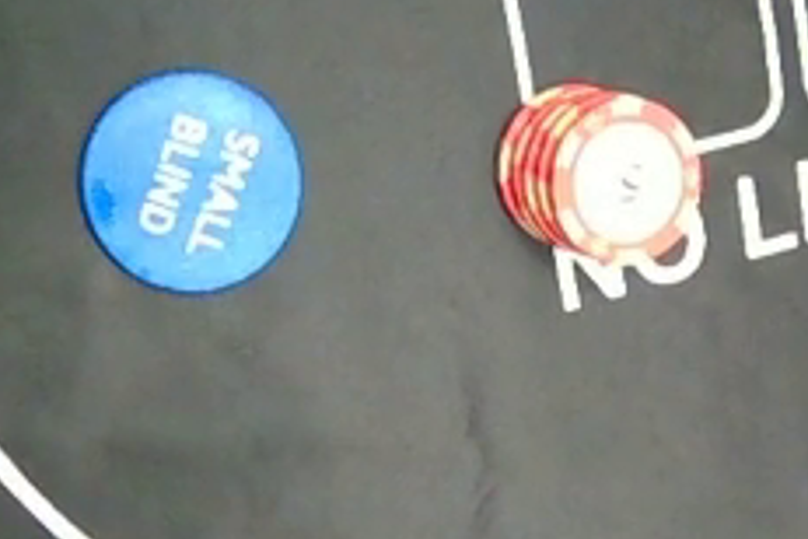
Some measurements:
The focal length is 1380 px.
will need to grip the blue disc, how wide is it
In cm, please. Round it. approximately 5 cm
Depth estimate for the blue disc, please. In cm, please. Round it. approximately 31 cm
